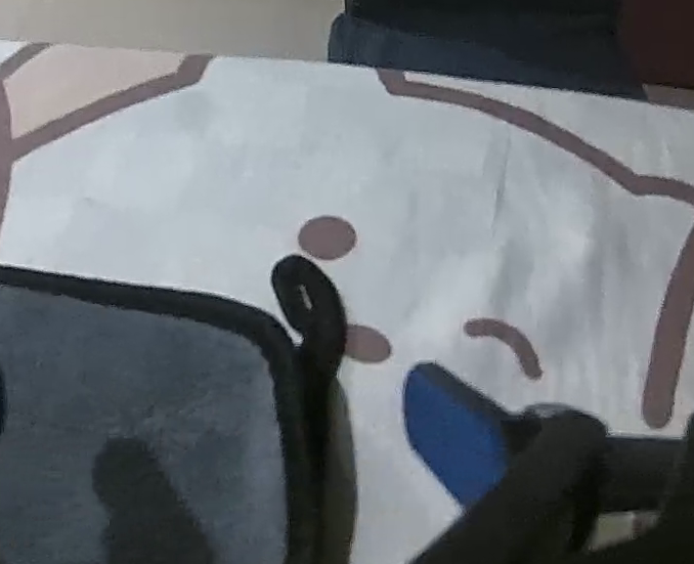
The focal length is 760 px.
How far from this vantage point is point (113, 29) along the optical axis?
163.9 centimetres

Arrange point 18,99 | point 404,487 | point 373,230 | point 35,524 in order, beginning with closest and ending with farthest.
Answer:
1. point 35,524
2. point 404,487
3. point 373,230
4. point 18,99

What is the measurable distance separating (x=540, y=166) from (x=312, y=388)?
0.447 feet

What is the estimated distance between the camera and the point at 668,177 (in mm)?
292

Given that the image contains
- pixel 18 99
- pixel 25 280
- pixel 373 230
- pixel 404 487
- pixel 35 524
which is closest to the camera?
pixel 35 524

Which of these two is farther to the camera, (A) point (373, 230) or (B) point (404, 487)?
(A) point (373, 230)

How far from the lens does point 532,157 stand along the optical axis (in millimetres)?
292

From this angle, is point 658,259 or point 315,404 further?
point 658,259

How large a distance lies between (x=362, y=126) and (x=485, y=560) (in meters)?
0.24

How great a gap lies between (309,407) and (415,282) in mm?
63

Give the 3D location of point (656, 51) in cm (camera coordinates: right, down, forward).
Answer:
(72.9, -49.9, 159.4)

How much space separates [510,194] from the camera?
276 millimetres

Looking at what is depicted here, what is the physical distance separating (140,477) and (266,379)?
0.04m

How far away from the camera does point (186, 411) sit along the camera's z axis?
0.654ft

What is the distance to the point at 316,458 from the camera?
0.20 m

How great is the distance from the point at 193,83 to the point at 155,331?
0.435ft

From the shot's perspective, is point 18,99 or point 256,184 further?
point 18,99

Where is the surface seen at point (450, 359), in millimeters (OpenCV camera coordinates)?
(32, 24, 228)

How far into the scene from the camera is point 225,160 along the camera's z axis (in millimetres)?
277

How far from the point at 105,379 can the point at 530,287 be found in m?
0.14

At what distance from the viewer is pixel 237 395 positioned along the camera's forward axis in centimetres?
20.3

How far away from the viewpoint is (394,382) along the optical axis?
0.22 m

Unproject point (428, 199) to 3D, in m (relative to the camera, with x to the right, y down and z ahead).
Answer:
(0.029, -0.029, 0.272)
